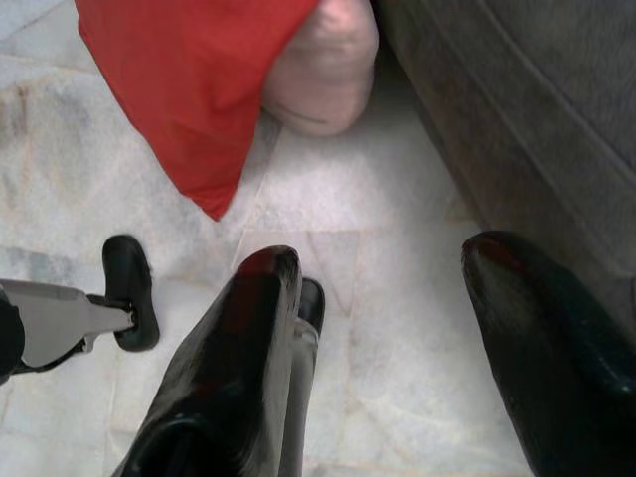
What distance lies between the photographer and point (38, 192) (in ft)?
2.208

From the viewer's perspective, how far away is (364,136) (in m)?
0.615

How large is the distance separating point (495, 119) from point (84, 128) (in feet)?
2.123

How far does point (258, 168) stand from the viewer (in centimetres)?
62.8

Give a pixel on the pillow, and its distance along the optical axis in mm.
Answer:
(188, 89), 345 mm

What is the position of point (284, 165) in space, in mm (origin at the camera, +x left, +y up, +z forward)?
(50, 105, 626)

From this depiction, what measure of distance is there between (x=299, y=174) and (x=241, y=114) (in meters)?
0.225

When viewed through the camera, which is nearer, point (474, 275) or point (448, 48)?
point (474, 275)

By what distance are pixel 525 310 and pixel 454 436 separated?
0.636 metres

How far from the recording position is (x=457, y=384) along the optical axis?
60.5 centimetres

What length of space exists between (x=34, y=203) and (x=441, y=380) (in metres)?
0.726

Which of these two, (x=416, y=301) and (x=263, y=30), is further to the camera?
(x=416, y=301)

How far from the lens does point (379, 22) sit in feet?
1.143

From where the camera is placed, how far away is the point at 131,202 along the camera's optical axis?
65.6 cm

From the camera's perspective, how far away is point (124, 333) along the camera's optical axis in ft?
2.013

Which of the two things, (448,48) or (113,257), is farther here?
(113,257)

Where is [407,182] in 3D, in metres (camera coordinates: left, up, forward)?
(-0.140, 0.077, 0.611)

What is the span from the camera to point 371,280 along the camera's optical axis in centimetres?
61.7
